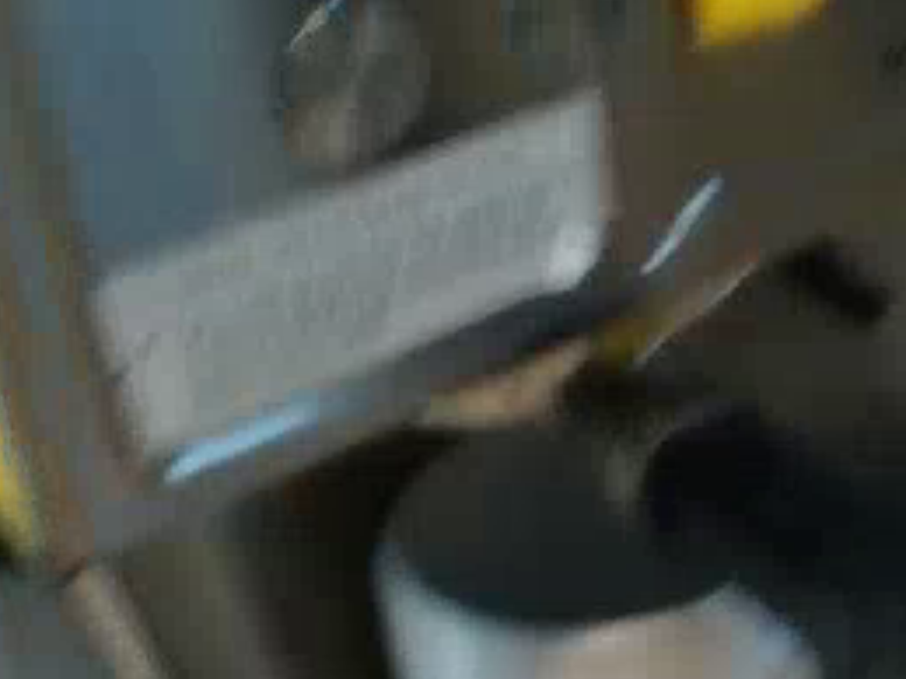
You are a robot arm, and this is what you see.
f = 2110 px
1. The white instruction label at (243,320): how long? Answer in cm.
7.1 centimetres
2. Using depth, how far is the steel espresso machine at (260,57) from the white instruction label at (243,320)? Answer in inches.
1.3 inches
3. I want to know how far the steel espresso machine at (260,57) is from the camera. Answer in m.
0.250 metres
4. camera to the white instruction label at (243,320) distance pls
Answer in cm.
26.3 centimetres
